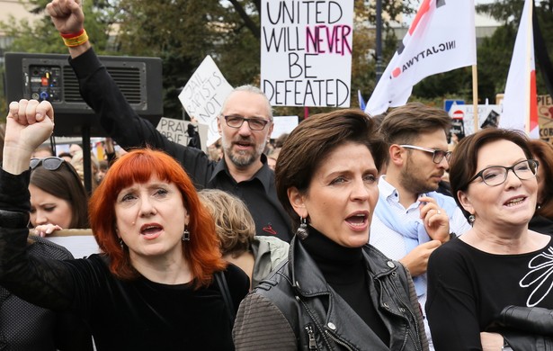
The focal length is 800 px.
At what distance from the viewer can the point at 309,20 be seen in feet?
22.6

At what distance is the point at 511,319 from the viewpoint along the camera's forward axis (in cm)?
283

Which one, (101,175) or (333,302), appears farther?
(101,175)

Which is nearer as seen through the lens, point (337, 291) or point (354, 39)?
point (337, 291)

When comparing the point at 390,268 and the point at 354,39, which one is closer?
the point at 390,268

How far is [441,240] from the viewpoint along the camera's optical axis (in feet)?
12.7

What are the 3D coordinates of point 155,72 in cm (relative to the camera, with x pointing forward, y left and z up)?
(557, 85, 72)

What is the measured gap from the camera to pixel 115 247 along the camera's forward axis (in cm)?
301

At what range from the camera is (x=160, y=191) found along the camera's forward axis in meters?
3.07

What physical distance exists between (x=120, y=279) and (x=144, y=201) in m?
0.30

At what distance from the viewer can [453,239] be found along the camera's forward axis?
10.4 feet

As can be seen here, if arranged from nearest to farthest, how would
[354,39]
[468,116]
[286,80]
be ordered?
[286,80]
[468,116]
[354,39]

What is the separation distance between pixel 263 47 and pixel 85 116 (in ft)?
6.76

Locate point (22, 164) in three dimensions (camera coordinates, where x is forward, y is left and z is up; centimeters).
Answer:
(264, 84, 4)

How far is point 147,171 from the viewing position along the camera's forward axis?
3031 mm

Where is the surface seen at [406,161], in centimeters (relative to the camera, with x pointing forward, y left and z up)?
(422, -69, 7)

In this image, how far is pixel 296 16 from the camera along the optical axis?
6941 millimetres

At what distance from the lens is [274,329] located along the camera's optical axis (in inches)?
90.7

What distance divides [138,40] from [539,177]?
24.3 m

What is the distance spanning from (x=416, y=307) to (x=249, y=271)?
1.16 m

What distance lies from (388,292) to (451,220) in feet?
5.78

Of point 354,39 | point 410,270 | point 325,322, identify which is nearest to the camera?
point 325,322

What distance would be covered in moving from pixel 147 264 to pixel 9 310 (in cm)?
52
